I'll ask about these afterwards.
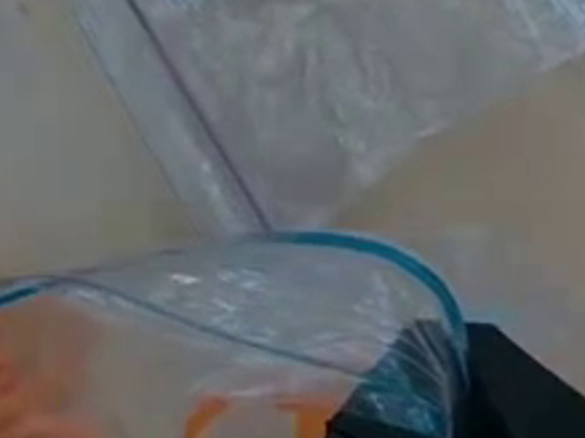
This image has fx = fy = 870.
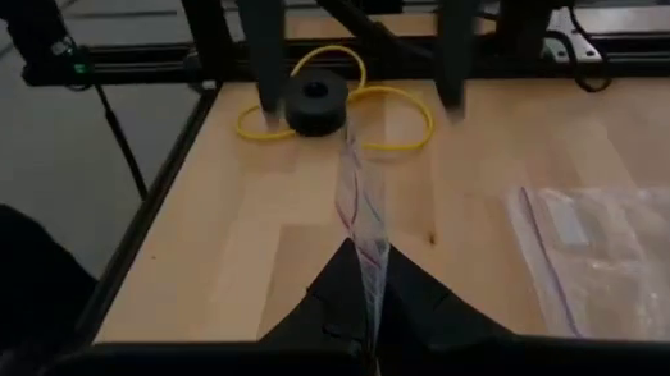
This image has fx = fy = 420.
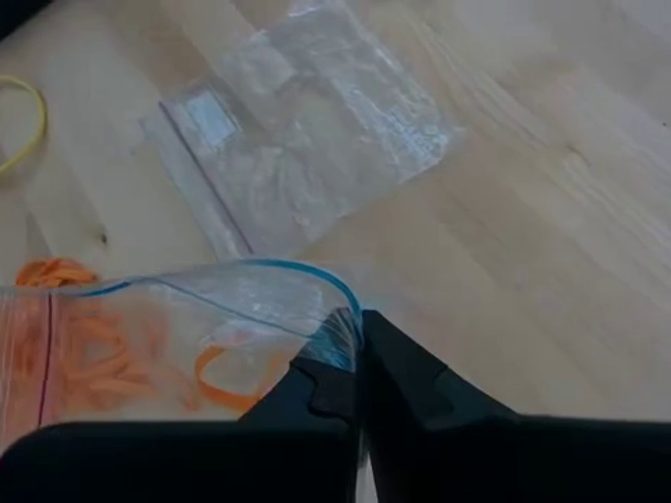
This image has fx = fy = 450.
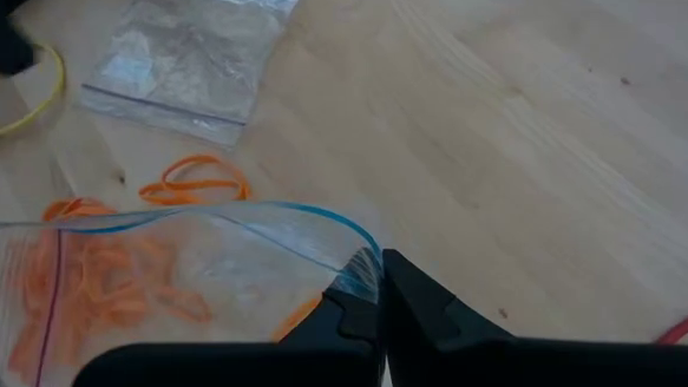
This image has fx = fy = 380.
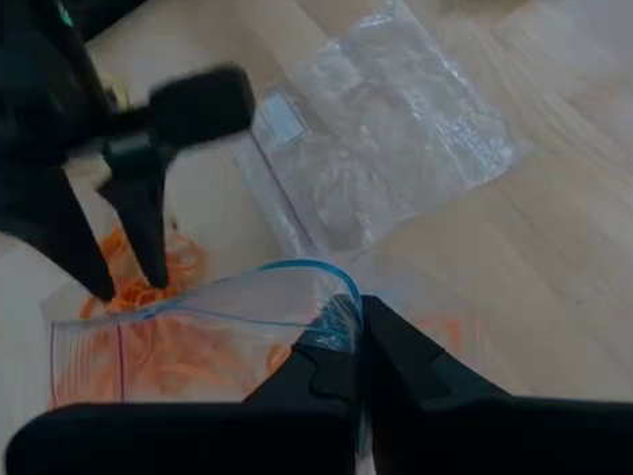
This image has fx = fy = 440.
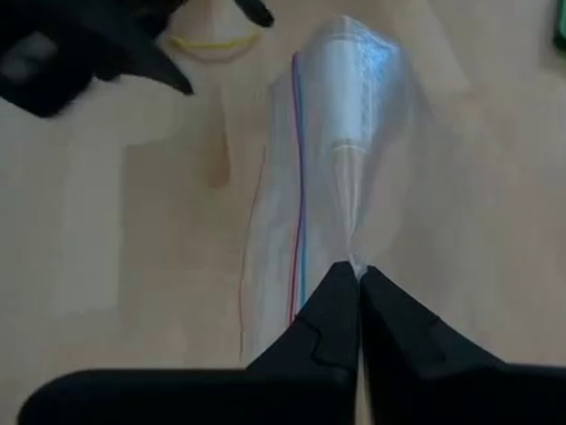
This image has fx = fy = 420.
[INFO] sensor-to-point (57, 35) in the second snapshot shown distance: 52.8 cm
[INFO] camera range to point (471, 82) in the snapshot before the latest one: 30.1 cm
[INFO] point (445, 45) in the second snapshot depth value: 12.1 cm
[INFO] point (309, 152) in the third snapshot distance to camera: 29.6 cm
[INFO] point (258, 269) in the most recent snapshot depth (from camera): 29.3 cm
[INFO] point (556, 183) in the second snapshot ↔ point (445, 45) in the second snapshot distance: 29.9 cm
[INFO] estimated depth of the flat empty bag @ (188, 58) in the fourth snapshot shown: 32.1 cm
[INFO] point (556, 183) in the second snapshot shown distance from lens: 37.0 cm
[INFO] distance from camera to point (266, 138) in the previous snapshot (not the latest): 32.9 cm
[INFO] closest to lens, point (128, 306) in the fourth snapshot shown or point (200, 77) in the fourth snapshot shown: point (128, 306) in the fourth snapshot shown
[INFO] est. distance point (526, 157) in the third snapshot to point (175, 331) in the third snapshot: 23.5 cm
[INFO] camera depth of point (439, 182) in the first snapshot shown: 26.9 cm
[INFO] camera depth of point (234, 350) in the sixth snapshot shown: 26.9 cm
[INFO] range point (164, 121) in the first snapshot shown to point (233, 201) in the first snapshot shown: 4.1 cm
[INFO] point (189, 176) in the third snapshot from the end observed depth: 28.7 cm
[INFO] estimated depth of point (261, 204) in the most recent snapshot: 31.5 cm
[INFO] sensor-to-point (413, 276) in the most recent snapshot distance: 28.4 cm
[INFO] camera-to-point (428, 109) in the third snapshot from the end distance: 27.4 cm
